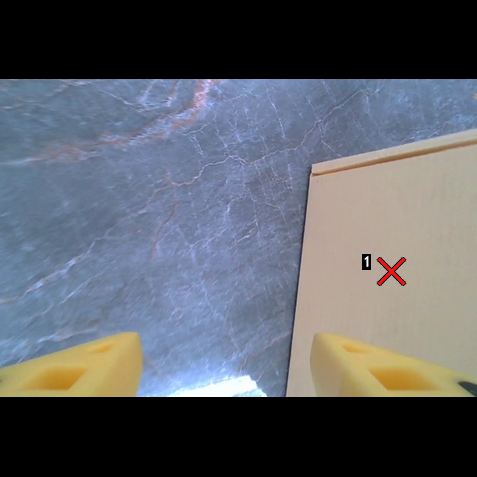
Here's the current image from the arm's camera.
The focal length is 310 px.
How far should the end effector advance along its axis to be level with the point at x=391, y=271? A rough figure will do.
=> 0.05 metres
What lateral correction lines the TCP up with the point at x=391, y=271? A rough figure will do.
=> 0.07 metres right
